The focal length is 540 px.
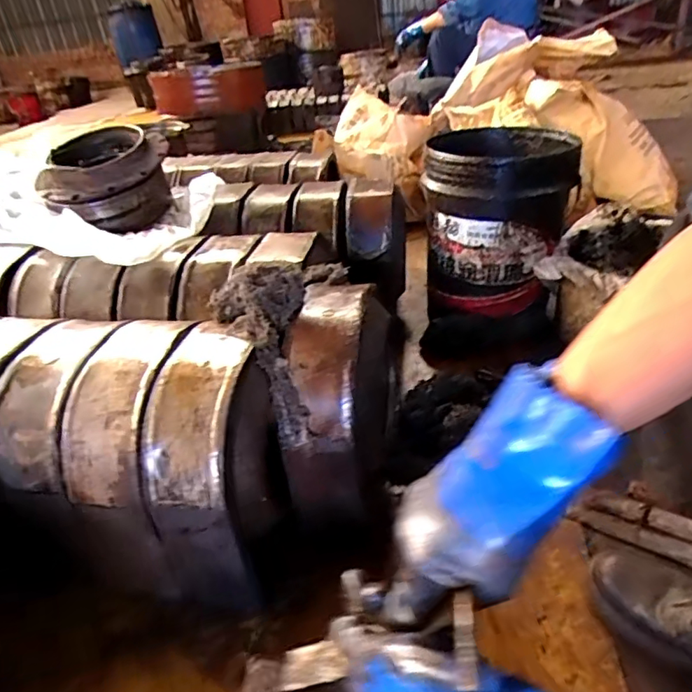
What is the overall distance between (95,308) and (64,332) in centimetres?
16.2

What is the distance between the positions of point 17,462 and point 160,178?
68.0 cm

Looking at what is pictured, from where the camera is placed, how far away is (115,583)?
677mm

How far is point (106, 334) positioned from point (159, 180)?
50.1 centimetres

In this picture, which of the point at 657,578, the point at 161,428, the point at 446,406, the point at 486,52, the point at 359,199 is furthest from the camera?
the point at 486,52

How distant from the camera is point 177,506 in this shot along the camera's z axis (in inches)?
21.95

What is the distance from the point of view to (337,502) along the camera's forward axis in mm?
701

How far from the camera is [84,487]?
1.904ft

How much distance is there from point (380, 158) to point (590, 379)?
5.284ft

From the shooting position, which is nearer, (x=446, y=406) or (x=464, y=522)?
(x=464, y=522)

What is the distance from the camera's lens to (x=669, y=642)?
1.875ft

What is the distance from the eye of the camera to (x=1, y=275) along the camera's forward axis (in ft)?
3.04

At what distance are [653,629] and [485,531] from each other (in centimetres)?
36.9

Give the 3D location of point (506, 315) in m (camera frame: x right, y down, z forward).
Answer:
(0.331, -0.063, 1.124)

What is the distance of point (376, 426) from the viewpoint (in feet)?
2.65

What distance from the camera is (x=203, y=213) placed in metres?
0.97

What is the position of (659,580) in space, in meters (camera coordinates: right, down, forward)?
(0.349, 0.261, 0.611)

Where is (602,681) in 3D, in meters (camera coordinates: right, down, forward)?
(0.268, 0.352, 0.572)

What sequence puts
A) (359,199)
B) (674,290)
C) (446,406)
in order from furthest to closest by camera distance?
(359,199) → (446,406) → (674,290)

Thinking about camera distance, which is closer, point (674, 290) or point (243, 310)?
point (674, 290)

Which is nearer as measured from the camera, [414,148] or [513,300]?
[513,300]

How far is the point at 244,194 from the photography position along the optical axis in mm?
1112

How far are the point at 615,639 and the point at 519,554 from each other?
1.287ft
